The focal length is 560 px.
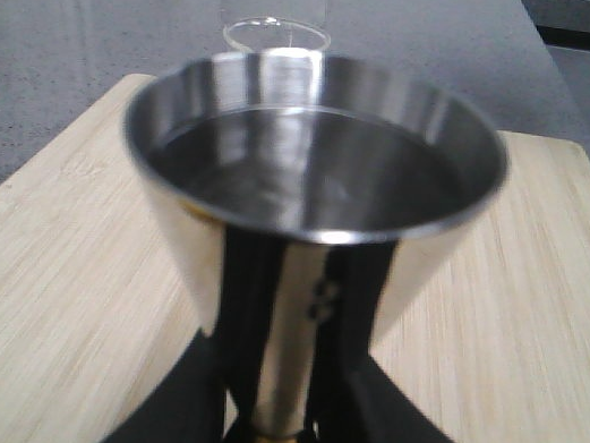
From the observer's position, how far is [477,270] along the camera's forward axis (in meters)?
0.23

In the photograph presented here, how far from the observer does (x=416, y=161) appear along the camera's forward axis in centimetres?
9.4

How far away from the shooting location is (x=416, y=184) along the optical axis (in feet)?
0.31

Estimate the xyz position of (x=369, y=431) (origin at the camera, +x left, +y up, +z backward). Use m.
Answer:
(-0.012, -0.032, -0.088)

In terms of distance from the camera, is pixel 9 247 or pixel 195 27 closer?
pixel 9 247

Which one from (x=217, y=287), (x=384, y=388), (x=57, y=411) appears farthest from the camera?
(x=57, y=411)

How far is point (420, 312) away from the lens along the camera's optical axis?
8.16 inches

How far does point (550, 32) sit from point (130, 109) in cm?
77.8

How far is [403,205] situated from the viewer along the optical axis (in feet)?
0.31

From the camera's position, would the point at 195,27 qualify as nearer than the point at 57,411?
No

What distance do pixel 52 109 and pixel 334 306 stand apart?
1.063 feet

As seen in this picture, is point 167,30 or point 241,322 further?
point 167,30

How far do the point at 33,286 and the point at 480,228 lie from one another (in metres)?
0.19

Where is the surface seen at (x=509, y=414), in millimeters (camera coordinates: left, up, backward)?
(-65, -59, -176)

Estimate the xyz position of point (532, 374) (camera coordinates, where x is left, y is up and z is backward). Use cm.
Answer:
(-7.8, -5.0, -19.0)

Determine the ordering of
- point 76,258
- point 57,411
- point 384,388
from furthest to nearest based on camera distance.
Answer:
point 76,258, point 57,411, point 384,388

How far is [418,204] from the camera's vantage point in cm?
9.2

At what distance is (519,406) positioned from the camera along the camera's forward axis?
0.18 m

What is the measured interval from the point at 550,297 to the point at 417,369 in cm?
7.2

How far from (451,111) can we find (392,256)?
0.123 feet

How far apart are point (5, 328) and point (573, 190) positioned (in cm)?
26.2

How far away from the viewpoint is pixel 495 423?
173mm

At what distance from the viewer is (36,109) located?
1.114 feet
